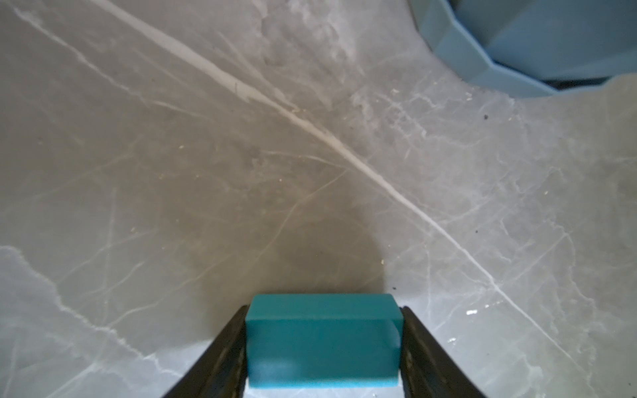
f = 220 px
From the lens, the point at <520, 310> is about 12.5 centimetres away.
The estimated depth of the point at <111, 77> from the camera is 8.0 centimetres.
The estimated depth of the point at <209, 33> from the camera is 8.4 centimetres.
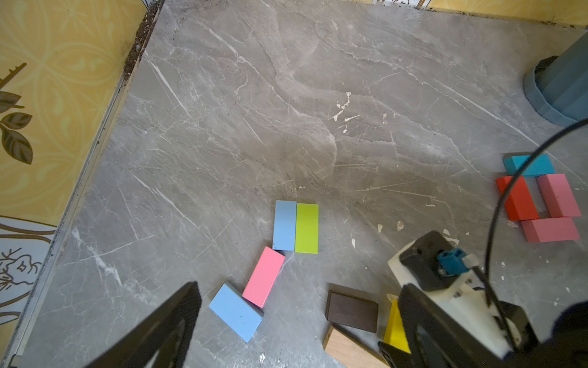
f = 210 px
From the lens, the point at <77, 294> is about 25.3 centimetres away.
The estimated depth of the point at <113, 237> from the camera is 27.4 centimetres.
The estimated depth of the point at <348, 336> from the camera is 24.7 centimetres.
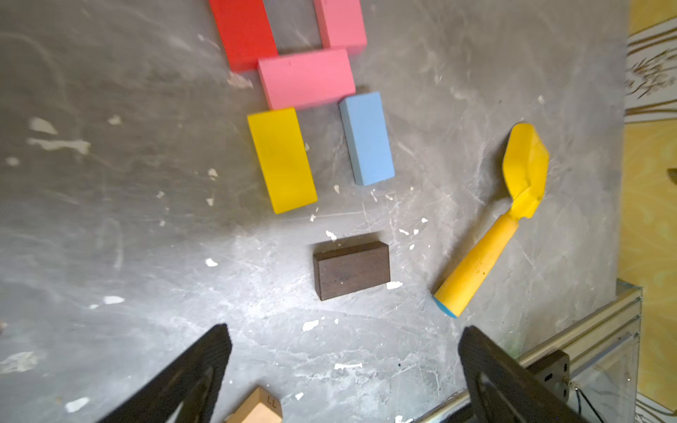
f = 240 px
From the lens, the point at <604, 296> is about 35.5 centimetres away.
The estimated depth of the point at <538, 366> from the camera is 29.3 centimetres.
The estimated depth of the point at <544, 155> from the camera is 24.1 centimetres.
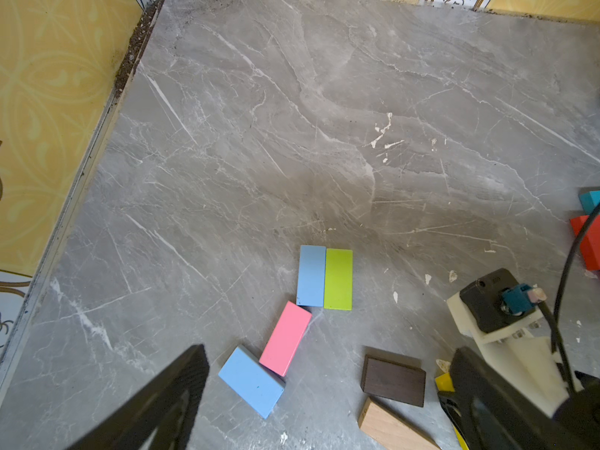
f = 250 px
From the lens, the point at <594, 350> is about 24.8 centimetres away.
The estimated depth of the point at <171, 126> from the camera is 35.2 centimetres.
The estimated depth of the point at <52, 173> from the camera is 35.2 centimetres.
